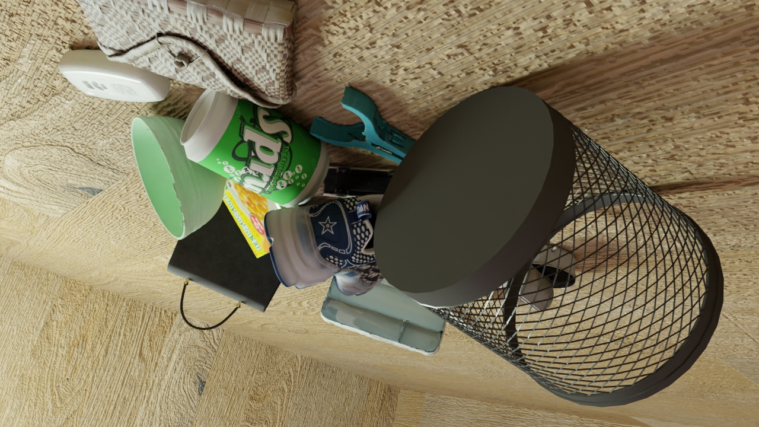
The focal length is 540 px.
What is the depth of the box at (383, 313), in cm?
86.2
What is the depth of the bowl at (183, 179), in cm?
65.9
